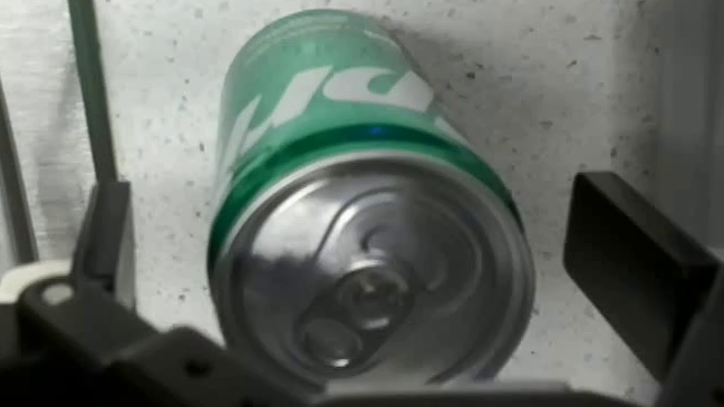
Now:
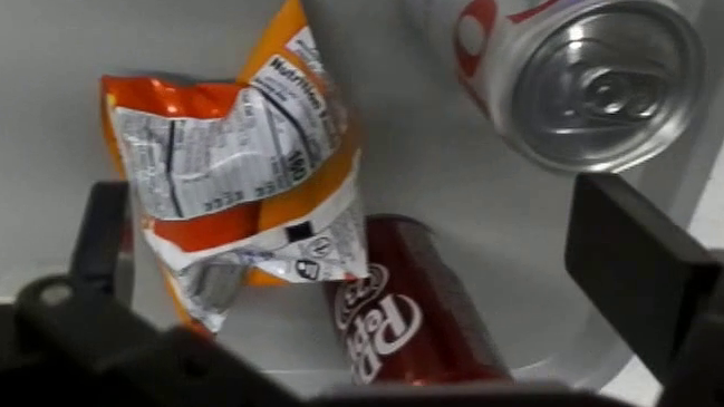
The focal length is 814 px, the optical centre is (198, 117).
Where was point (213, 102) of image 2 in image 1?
out of view
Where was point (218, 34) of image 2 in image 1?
out of view
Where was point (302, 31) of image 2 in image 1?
out of view
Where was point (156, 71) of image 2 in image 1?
out of view
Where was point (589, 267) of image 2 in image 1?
on the gripper
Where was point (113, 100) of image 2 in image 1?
out of view
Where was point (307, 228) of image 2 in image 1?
out of view
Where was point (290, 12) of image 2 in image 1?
out of view
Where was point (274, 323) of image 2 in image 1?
out of view
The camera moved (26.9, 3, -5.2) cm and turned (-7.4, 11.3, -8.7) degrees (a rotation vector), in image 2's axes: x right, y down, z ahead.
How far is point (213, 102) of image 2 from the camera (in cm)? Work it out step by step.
Match in image 1: out of view, so can't triangulate
Depth ≈ 30.0 cm
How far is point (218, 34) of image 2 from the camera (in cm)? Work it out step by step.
Match in image 1: out of view, so can't triangulate
Depth ≈ 32.1 cm
